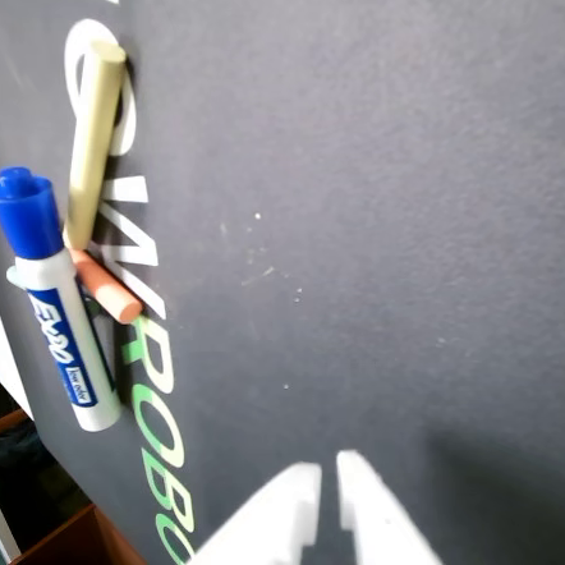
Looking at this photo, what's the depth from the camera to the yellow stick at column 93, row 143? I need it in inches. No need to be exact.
5 in

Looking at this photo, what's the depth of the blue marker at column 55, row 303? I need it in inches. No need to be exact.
6 in

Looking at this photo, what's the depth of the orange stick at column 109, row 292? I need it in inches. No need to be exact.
6 in

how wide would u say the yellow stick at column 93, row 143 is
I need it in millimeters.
10 mm

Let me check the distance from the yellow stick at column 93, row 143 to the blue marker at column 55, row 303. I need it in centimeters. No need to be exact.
6 cm

